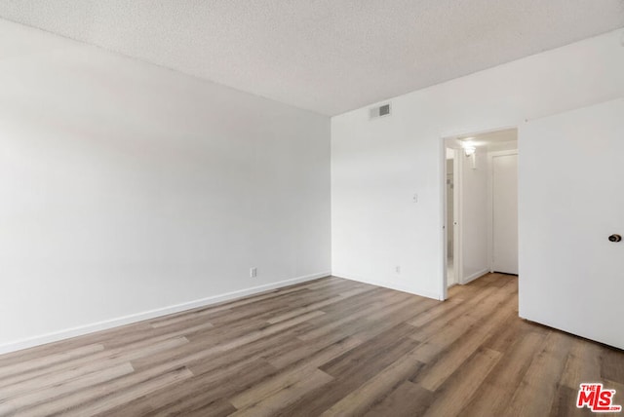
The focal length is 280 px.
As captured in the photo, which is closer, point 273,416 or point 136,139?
point 273,416

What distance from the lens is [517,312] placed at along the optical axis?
3385 millimetres

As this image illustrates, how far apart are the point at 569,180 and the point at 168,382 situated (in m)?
3.99

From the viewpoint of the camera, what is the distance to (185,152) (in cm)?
355

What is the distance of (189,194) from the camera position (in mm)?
3574

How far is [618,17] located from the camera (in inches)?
96.8

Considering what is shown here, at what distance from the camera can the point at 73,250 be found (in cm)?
284

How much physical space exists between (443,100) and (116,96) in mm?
3944

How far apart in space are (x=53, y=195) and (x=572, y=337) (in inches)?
205

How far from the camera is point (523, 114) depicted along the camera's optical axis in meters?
3.15

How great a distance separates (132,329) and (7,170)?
6.19 feet

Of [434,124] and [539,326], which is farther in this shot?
[434,124]

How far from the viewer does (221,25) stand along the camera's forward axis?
258 cm

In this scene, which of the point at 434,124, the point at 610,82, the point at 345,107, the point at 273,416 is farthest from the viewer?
the point at 345,107

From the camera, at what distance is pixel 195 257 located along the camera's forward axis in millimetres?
3617

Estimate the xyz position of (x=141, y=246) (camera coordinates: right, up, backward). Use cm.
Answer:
(-194, -43, -323)

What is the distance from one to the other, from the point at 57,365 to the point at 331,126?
4.80 m

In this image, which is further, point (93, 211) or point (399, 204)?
point (399, 204)

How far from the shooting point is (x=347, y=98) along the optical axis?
439 cm

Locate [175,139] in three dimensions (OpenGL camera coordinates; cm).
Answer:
(-167, 84, -347)

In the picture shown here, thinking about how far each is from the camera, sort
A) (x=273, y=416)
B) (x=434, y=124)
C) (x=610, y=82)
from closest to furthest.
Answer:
(x=273, y=416), (x=610, y=82), (x=434, y=124)

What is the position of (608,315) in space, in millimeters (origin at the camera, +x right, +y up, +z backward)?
(2668, -959, -2551)

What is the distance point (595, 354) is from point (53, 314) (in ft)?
16.2
